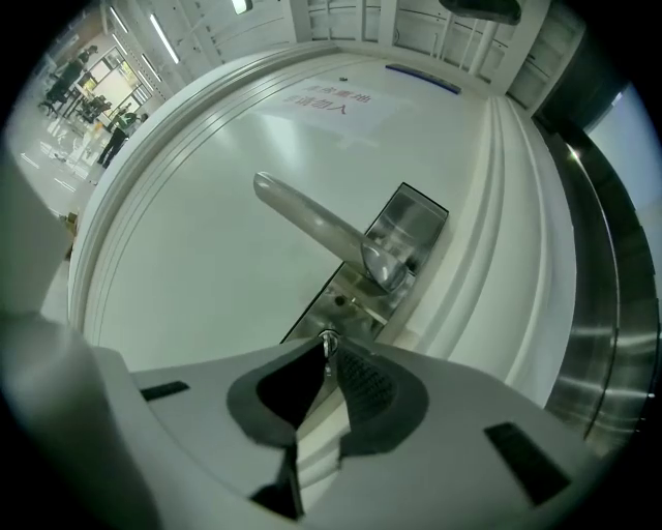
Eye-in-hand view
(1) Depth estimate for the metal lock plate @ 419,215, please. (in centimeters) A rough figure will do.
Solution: 16
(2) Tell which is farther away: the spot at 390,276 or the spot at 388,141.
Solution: spot at 388,141
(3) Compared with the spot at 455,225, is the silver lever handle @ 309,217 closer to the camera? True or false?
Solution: true
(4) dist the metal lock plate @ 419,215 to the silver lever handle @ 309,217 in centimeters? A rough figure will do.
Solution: 12
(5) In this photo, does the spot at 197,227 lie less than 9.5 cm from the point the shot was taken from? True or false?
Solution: false
